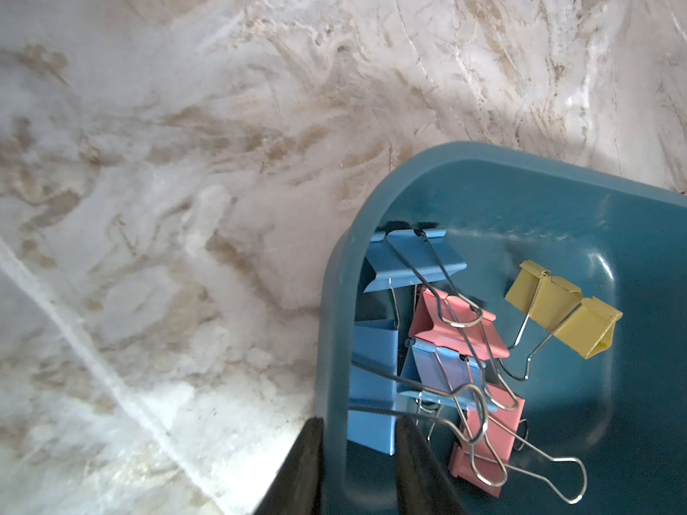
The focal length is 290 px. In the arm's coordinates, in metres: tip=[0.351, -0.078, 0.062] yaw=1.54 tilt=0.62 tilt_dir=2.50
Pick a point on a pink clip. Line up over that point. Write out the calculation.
Pink clip: pixel (430, 328)
Spot straight below the gripper: (323, 377)
Offset right in the image ≈ 0.049 m
Offset up in the image ≈ 0.023 m
Image right, in the arm's axes = (cos(yaw), sin(yaw)) = (cos(1.54), sin(1.54)) = (0.031, 1.000)
Image up, in the arm's axes = (-sin(yaw), cos(yaw)) = (-1.000, 0.031)
Move = offset right × image right + offset up × image up = 0.049 × (0.031, 1.000) + 0.023 × (-1.000, 0.031) = (-0.021, 0.050) m
Goal = tip + move = (0.351, -0.078) + (-0.021, 0.050) = (0.330, -0.028) m
Length of the move = √((-0.021)² + 0.050²) = 0.054 m
Lined up already (within 0.02 m)? 0.054 ≥ 0.02, so no
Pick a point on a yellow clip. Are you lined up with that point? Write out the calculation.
Yellow clip: pixel (588, 329)
Spot straight below the gripper: (323, 377)
Offset right in the image ≈ 0.116 m
Offset up in the image ≈ 0.023 m
Image right, in the arm's axes = (cos(yaw), sin(yaw)) = (cos(1.54), sin(1.54)) = (0.031, 1.000)
Image up, in the arm's axes = (-sin(yaw), cos(yaw)) = (-1.000, 0.031)
Move = offset right × image right + offset up × image up = 0.116 × (0.031, 1.000) + 0.023 × (-1.000, 0.031) = (-0.019, 0.117) m
Goal = tip + move = (0.351, -0.078) + (-0.019, 0.117) = (0.332, 0.039) m
Length of the move = √((-0.019)² + 0.117²) = 0.119 m
Lined up (within 0.02 m)? 0.119 ≥ 0.02, so no
